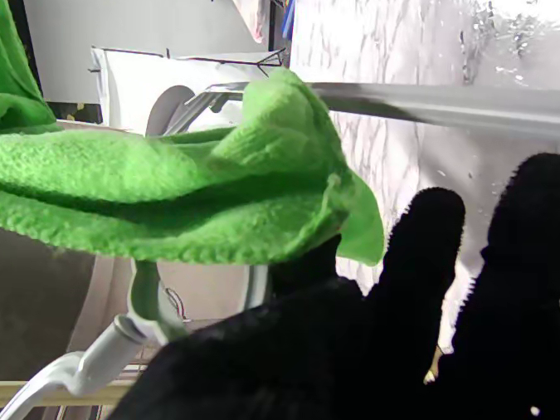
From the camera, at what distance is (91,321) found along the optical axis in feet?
2.162

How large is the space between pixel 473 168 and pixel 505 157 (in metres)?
0.031

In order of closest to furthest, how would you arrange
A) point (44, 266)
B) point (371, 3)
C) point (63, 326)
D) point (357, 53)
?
point (371, 3) → point (357, 53) → point (63, 326) → point (44, 266)

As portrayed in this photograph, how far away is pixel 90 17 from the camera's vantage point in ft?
14.343

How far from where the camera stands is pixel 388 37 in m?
0.393

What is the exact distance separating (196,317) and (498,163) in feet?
1.810

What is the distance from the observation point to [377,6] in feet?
1.380

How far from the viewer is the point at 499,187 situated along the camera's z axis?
23.6 cm

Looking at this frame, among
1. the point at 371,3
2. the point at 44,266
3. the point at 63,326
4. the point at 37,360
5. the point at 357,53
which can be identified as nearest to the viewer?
the point at 371,3

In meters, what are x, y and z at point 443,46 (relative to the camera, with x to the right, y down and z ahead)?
(0.110, -0.110, 0.296)

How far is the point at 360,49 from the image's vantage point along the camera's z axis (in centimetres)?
46.5

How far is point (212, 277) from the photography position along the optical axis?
0.759 metres

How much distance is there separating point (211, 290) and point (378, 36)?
47.7cm

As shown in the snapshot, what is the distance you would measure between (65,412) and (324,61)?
0.532 meters

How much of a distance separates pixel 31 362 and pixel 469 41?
599 mm

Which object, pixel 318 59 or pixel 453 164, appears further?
pixel 318 59

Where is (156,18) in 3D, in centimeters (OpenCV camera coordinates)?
(-107.7, -169.0, 416.5)

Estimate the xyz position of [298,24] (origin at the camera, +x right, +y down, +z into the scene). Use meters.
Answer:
(0.034, -0.323, 0.797)

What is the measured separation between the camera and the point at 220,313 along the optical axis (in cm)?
70.4

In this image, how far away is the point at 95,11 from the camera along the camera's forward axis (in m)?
4.320

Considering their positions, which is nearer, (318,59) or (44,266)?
(318,59)

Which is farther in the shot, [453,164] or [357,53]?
[357,53]

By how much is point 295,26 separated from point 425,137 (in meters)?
0.565
